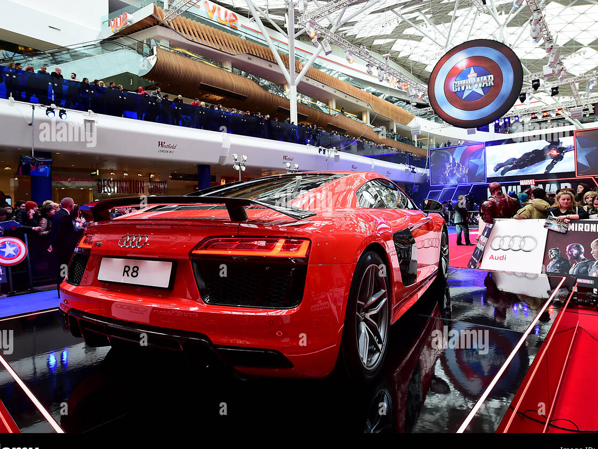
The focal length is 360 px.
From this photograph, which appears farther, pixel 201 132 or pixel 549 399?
pixel 201 132

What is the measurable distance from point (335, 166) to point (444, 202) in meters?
8.73

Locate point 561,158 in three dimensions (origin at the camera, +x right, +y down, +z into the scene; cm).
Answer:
(1439, -364, 1973)

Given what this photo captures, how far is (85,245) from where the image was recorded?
1.86 meters

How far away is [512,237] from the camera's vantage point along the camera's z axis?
5.07 m

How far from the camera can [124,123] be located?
1089 centimetres

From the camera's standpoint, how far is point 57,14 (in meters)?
16.1

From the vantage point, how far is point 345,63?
3144 centimetres

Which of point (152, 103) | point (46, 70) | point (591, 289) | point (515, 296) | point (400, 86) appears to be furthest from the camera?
point (400, 86)

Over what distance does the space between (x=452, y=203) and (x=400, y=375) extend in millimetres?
22896

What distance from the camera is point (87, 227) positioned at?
1898mm

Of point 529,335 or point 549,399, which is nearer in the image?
point 549,399

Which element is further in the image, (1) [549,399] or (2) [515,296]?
(2) [515,296]

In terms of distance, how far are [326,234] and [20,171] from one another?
10.9 metres

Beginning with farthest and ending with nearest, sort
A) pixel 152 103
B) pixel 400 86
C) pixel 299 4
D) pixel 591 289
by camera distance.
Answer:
1. pixel 400 86
2. pixel 299 4
3. pixel 152 103
4. pixel 591 289

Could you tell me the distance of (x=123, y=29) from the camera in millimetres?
17900

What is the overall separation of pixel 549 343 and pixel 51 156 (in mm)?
12169

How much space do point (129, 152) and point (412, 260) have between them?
35.4 ft

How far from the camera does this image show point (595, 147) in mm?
17314

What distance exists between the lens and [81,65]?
35.4 ft

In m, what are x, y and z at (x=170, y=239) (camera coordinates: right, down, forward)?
(-0.55, 0.06, 1.55)

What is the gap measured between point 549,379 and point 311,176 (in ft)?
6.06
